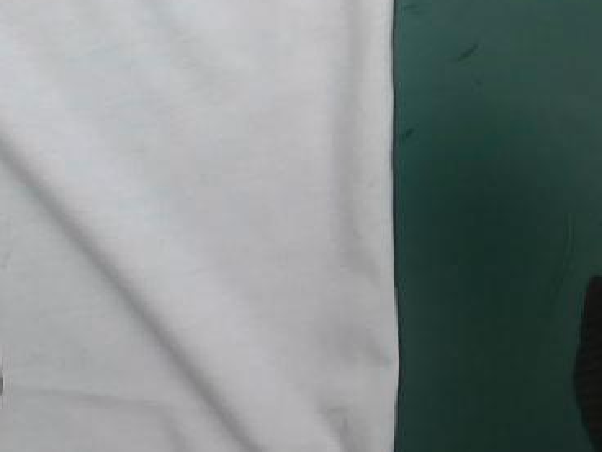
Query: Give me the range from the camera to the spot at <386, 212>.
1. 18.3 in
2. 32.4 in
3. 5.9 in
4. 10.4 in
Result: 4. 10.4 in
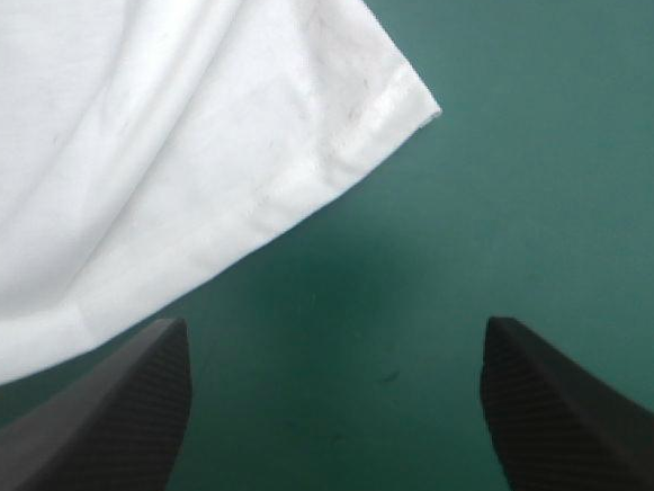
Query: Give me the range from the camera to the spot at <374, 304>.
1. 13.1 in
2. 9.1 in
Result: 2. 9.1 in
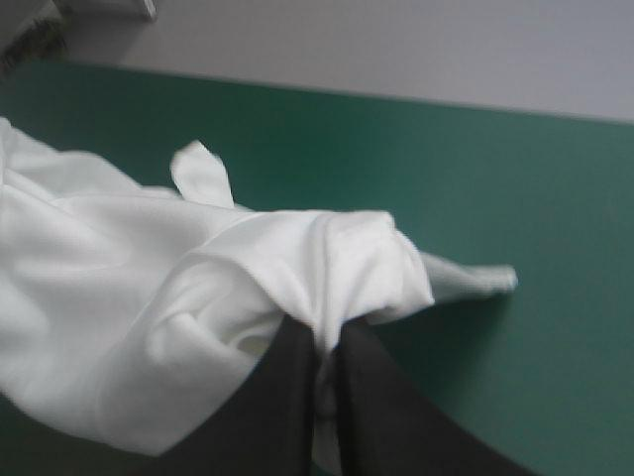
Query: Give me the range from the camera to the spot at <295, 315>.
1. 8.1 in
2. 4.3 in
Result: 2. 4.3 in
